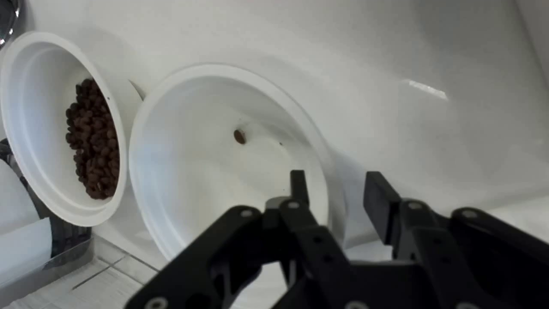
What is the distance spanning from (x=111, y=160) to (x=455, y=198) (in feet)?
0.889

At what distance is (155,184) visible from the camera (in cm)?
22.9

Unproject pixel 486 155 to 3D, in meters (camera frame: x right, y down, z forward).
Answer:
(0.112, -0.001, 0.168)

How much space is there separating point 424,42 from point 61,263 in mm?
401

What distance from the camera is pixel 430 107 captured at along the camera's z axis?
0.175 metres

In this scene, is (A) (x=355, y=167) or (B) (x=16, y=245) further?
(B) (x=16, y=245)

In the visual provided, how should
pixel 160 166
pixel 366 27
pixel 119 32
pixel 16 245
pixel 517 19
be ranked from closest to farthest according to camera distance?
1. pixel 517 19
2. pixel 366 27
3. pixel 160 166
4. pixel 119 32
5. pixel 16 245

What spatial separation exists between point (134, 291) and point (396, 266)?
314 millimetres

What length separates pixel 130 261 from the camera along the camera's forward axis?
0.331 m

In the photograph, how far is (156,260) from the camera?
1.014ft

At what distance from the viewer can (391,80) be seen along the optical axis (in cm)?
18.1

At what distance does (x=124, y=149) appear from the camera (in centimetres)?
22.6

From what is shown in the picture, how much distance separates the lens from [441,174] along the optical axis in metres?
0.179

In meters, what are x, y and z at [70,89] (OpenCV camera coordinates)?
(-0.197, -0.064, 0.301)

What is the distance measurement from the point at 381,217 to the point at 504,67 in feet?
0.323

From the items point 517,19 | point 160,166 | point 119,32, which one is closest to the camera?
point 517,19

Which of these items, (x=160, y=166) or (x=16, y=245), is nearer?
(x=160, y=166)

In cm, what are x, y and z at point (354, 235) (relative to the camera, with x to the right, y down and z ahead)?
(5.2, 5.3, 21.0)

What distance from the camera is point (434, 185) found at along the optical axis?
18.2cm

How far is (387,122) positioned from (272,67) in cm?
8.2

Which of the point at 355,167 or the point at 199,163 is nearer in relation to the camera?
the point at 355,167

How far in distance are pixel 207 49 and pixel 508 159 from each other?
0.198 m

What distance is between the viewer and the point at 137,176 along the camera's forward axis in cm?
22.0
